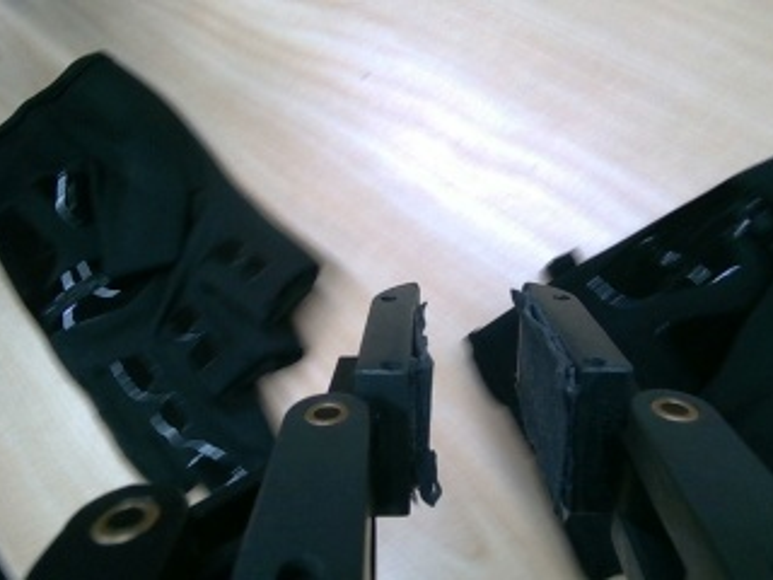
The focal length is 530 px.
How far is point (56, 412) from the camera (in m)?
0.203
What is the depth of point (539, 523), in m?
0.164
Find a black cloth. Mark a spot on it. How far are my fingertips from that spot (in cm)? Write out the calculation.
Where the fingertips would meet: at (468, 320), depth: about 11.2 cm
Black cloth: at (163, 281), depth: about 20.0 cm
Forward = object depth - fingertip depth = 20.0 - 11.2 = 8.8 cm
Right of the fingertips: about -11.0 cm
Down from the fingertips: about -1.0 cm
Total distance = sqrt(forward^2 + right^2 + down^2) = sqrt(8.8^2 + (-11.0)^2 + (-1.0)^2) = 14.1 cm
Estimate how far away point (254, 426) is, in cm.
17.6
